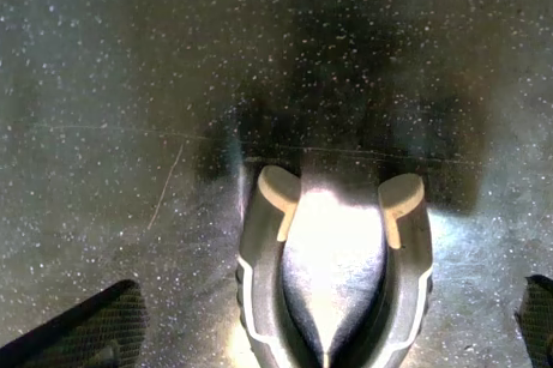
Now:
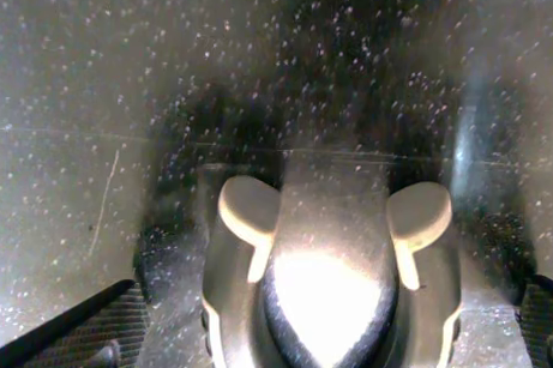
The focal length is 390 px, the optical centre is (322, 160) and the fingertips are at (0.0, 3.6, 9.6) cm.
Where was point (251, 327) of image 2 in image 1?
[274, 282]
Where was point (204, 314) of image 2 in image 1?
[239, 271]
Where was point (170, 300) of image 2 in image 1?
[207, 268]
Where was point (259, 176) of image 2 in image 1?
[285, 167]
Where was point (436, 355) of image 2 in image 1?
[413, 306]
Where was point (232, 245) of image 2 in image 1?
[267, 211]
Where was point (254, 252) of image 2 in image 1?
[284, 217]
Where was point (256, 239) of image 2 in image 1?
[285, 207]
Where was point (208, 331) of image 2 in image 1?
[241, 284]
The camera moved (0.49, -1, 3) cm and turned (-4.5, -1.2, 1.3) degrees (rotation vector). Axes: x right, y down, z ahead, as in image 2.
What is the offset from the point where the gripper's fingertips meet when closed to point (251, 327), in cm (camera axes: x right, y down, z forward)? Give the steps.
In image 1: (274, 282)
Lens distortion: small
With the camera's turn undone = (274, 282) rotated by (4.5, 1.2, -1.3) degrees = (286, 250)
Shift in y = 250 - 327 = -77 px
Pixels from centre = 250 - 160 = 90 px
Depth = (focal length * move down - pixels from centre * move ahead) / shift = (390 * (-1) - 90 * 3) / (-77) = (-390 - 270) / (-77) = -660 / (-77) = 8.6 cm
Right of the camera = (x - centre x) * depth / focal length = (251 - 322) * 8.6 / 390 = -1.6 cm
Down from the camera = (y - centre y) * depth / focal length = (327 - 160) * 8.6 / 390 = 3.7 cm
From the fingertips = (right, down, depth) - fingertips = (-1.6, 3.7, 8.6) - (0.0, 3.6, 9.6) = (-1.6, 0.1, -1.0) cm
Would closing now pinch that exact spot? yes
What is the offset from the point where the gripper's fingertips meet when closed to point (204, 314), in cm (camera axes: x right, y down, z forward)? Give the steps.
In image 1: (239, 271)
Lens distortion: small
With the camera's turn undone = (239, 271) rotated by (4.5, 1.2, -1.3) degrees = (251, 240)
Shift in y = 240 - 314 = -74 px
Pixels from centre = 240 - 160 = 80 px
Depth = (focal length * move down - pixels from centre * move ahead) / shift = (390 * (-1) - 80 * 3) / (-74) = (-390 - 240) / (-74) = -630 / (-74) = 8.5 cm
Right of the camera = (x - centre x) * depth / focal length = (204 - 322) * 8.5 / 390 = -2.6 cm
Down from the camera = (y - centre y) * depth / focal length = (314 - 160) * 8.5 / 390 = 3.4 cm
From the fingertips = (right, down, depth) - fingertips = (-2.6, 3.4, 8.5) - (0.0, 3.6, 9.6) = (-2.6, -0.2, -1.1) cm
Would closing now pinch that exact spot? maybe
